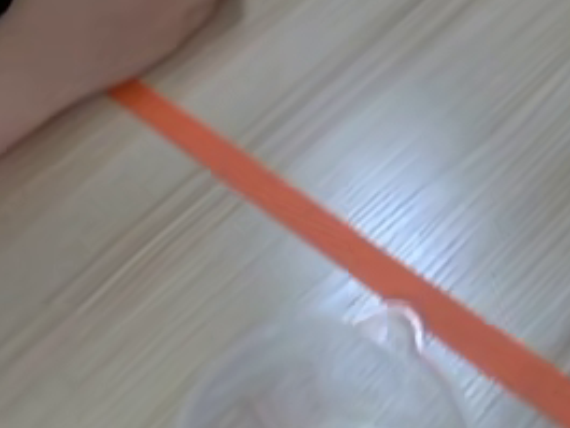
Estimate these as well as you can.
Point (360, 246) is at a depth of 15.8 inches.
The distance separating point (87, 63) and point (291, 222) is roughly 6.3 inches.
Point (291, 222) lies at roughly 16.4 inches from the camera.
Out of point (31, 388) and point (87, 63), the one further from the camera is point (87, 63).
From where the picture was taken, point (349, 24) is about 19.5 inches away.
